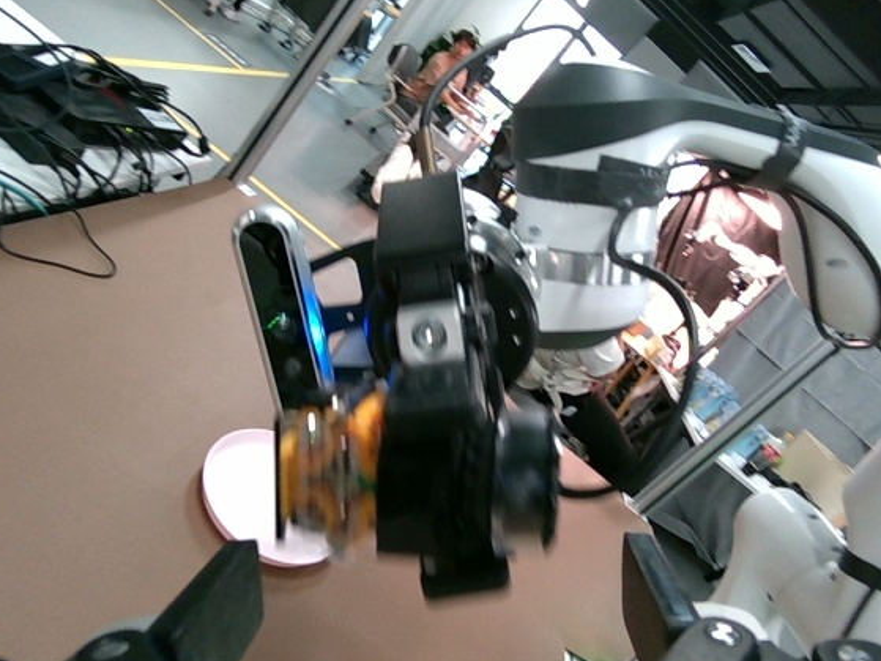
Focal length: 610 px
Measured against the claw, the switch lies left.
For the fingertips to be even with the switch, the arm must advance 5.4 cm.
